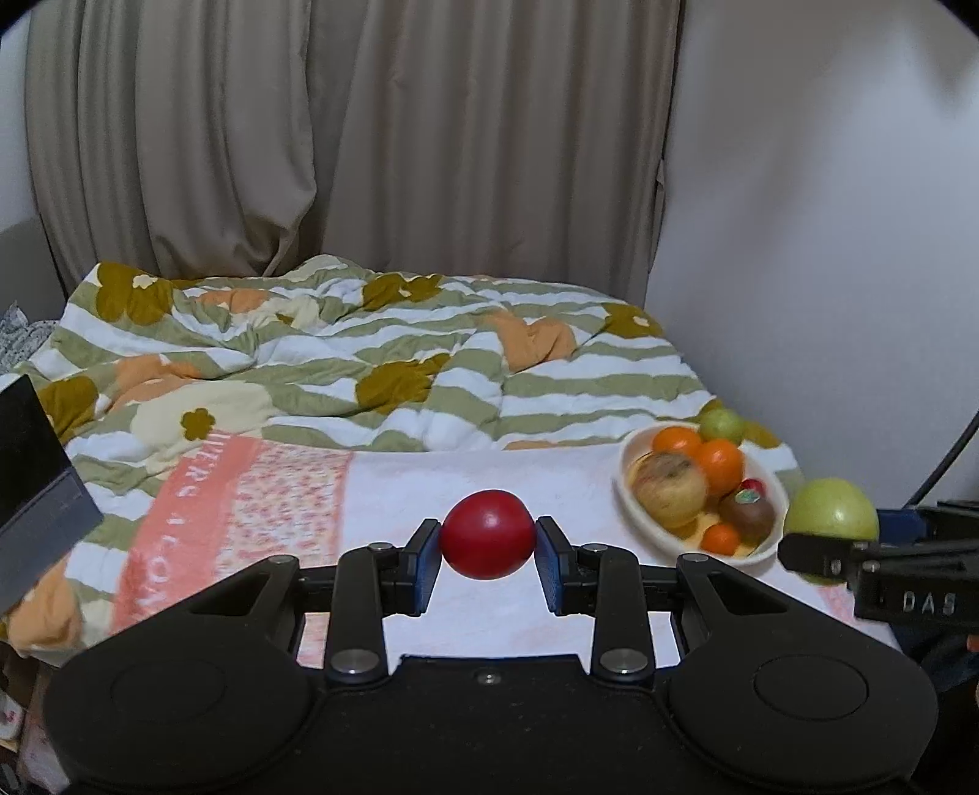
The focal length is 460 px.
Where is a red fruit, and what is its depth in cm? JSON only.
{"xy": [487, 536], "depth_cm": 14.1}
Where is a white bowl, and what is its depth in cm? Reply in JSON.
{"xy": [637, 443], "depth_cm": 47.4}
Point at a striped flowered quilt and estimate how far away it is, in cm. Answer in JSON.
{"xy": [335, 351], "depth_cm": 91.1}
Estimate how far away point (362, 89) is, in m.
1.012
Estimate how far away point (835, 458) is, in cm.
76.5
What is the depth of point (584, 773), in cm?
4.1
